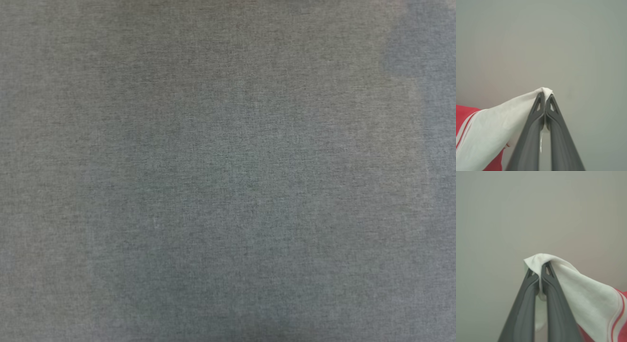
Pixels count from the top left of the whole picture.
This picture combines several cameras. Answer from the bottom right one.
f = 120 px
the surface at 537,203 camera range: 358 millimetres
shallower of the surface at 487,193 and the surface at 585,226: the surface at 487,193
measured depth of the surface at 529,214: 361 millimetres
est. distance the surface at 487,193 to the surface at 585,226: 340 millimetres
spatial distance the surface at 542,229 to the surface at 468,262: 251 millimetres
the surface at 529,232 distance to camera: 373 millimetres
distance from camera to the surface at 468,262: 334 millimetres
